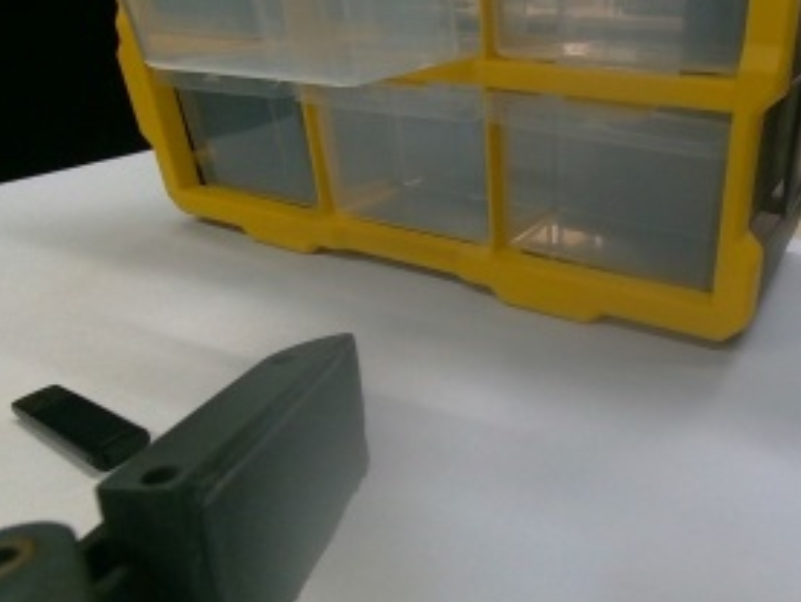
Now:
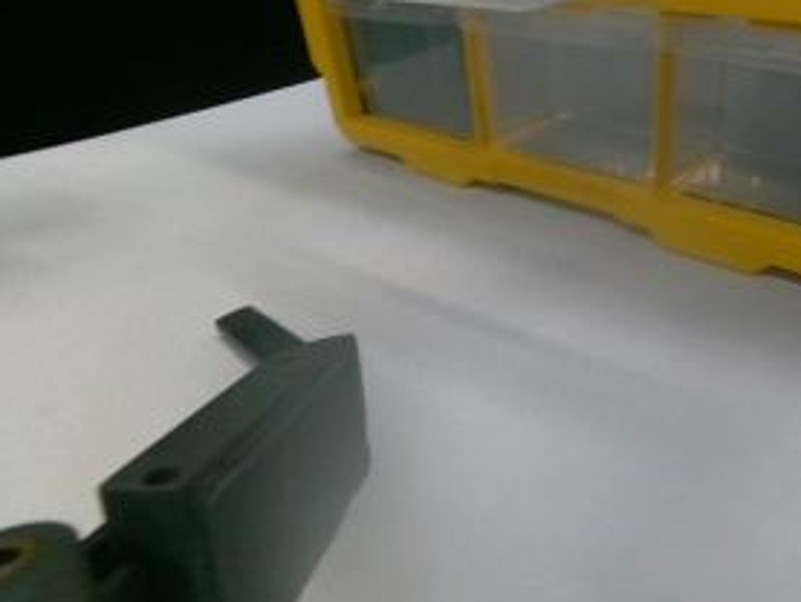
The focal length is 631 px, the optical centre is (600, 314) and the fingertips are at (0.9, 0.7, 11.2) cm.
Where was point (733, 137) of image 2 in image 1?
[568, 200]
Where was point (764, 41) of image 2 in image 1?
[578, 115]
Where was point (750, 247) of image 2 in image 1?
[583, 298]
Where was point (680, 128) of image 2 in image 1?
[515, 192]
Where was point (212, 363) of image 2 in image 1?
[7, 447]
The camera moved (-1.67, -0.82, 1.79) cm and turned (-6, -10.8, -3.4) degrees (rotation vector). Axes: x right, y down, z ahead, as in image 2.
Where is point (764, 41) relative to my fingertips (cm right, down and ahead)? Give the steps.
Match in image 1: (578, 115)
Lens distortion: small
Without the rotation = (578, 115) rotated by (6, 10.8, 3.4) degrees = (714, 39)
Shift in x = 714 - 764 = -50 px
Pixels from centre = 714 - 600 = 114 px
Depth = (focal length · move right - pixels from centre · move ahead) / shift = (631 · (-1.67) - 114 · 1.79) / (-50) = (-1053.77 - 204.06) / (-50) = -1257.83 / (-50) = 25.2 cm
Right of the camera = (x - centre x) · depth / focal length = (764 - 600) · 25.2 / 631 = 6.5 cm
Down from the camera = (y - centre y) · depth / focal length = (41 - 314) · 25.2 / 631 = -10.9 cm
From the fingertips = (right, down, depth) - fingertips = (6.5, -10.9, 25.2) - (0.9, 0.7, 11.2) = (5.6, -11.6, 14.0) cm
Between the fingers? no
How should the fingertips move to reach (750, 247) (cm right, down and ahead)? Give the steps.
Match in image 1: (583, 298)
Lens distortion: small
Without the rotation = (583, 298) rotated by (6, 10.8, 3.4) degrees = (706, 233)
Shift in x = 706 - 750 = -44 px
Pixels from centre = 706 - 600 = 106 px
Depth = (focal length · move right - pixels from centre · move ahead) / shift = (631 · (-1.67) - 106 · 1.79) / (-44) = (-1053.77 - 189.74) / (-44) = -1243.51 / (-44) = 28.3 cm
Right of the camera = (x - centre x) · depth / focal length = (750 - 600) · 28.3 / 631 = 6.7 cm
Down from the camera = (y - centre y) · depth / focal length = (247 - 314) · 28.3 / 631 = -3.0 cm
From the fingertips = (right, down, depth) - fingertips = (6.7, -3.0, 28.3) - (0.9, 0.7, 11.2) = (5.8, -3.7, 17.1) cm
Between the fingers? no
